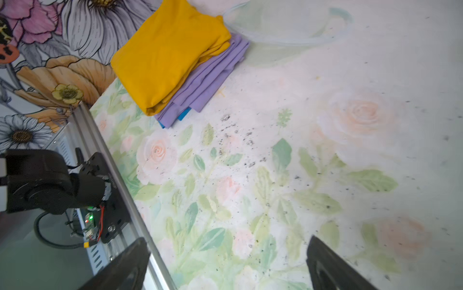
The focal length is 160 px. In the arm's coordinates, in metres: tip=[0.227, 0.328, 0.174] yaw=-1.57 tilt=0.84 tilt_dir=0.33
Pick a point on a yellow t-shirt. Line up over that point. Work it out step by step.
Yellow t-shirt: at (167, 55)
Where the gripper would land: (263, 223)
Offset right in the picture ≈ -0.140 m
Offset up in the picture ≈ 0.266 m
Picture right, in the arm's axes = (cos(yaw), sin(yaw)) = (cos(-1.57), sin(-1.57)) = (0.001, -1.000)
Picture up, in the arm's axes = (-sin(yaw), cos(yaw)) = (1.000, 0.001)
Move = offset right * picture right + offset up * picture up = -0.140 * (0.001, -1.000) + 0.266 * (1.000, 0.001) = (0.266, 0.140) m
Goal = tip + move = (0.227, 0.328) + (0.266, 0.140) = (0.493, 0.468) m
Length of the move = sqrt(0.266^2 + 0.140^2) = 0.301 m
Lined up already (within 0.02 m)? 0.301 >= 0.02, so no
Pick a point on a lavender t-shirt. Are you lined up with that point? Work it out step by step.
Lavender t-shirt: at (208, 77)
Where the gripper would land: (263, 223)
Offset right in the picture ≈ -0.086 m
Offset up in the picture ≈ 0.248 m
Picture right, in the arm's axes = (cos(yaw), sin(yaw)) = (cos(-1.57), sin(-1.57)) = (0.001, -1.000)
Picture up, in the arm's axes = (-sin(yaw), cos(yaw)) = (1.000, 0.001)
Move = offset right * picture right + offset up * picture up = -0.086 * (0.001, -1.000) + 0.248 * (1.000, 0.001) = (0.248, 0.086) m
Goal = tip + move = (0.227, 0.328) + (0.248, 0.086) = (0.475, 0.414) m
Length of the move = sqrt(0.248^2 + 0.086^2) = 0.262 m
Lined up (within 0.02 m)? 0.262 >= 0.02, so no
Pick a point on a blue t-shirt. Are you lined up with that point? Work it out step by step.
Blue t-shirt: at (183, 114)
Where the gripper would land: (263, 223)
Offset right in the picture ≈ -0.151 m
Offset up in the picture ≈ 0.197 m
Picture right, in the arm's axes = (cos(yaw), sin(yaw)) = (cos(-1.57), sin(-1.57)) = (0.001, -1.000)
Picture up, in the arm's axes = (-sin(yaw), cos(yaw)) = (1.000, 0.001)
Move = offset right * picture right + offset up * picture up = -0.151 * (0.001, -1.000) + 0.197 * (1.000, 0.001) = (0.197, 0.151) m
Goal = tip + move = (0.227, 0.328) + (0.197, 0.151) = (0.424, 0.479) m
Length of the move = sqrt(0.197^2 + 0.151^2) = 0.248 m
Lined up (within 0.02 m)? 0.248 >= 0.02, so no
